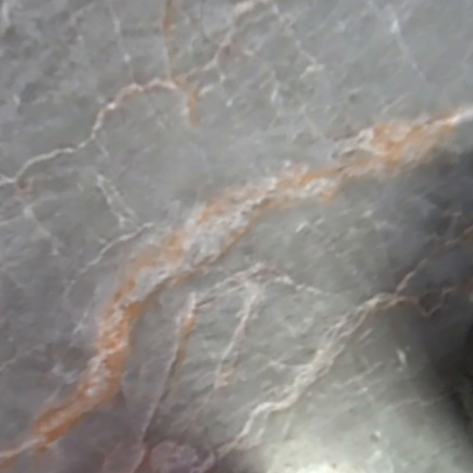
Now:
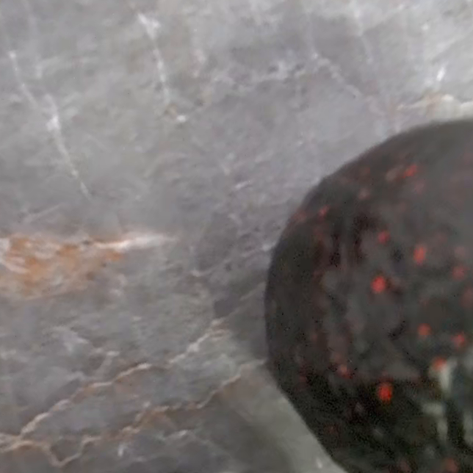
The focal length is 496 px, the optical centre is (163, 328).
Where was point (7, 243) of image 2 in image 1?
[371, 132]
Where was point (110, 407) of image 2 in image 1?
[460, 260]
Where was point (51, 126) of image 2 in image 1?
[393, 30]
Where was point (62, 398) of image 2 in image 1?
[423, 257]
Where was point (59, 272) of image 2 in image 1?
[411, 150]
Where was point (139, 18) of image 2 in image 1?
out of view
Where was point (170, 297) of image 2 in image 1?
out of view
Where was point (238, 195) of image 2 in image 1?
out of view
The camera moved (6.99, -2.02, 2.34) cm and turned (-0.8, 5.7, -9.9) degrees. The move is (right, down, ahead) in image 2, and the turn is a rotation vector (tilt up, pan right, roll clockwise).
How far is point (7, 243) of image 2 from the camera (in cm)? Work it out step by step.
In image 1: (371, 132)
Lens distortion: small, but non-square pixels can throw off triangulation
Estimated depth: about 9.0 cm
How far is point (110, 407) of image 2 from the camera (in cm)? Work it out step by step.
In image 1: (460, 260)
Lens distortion: small, but non-square pixels can throw off triangulation
Estimated depth: about 9.9 cm
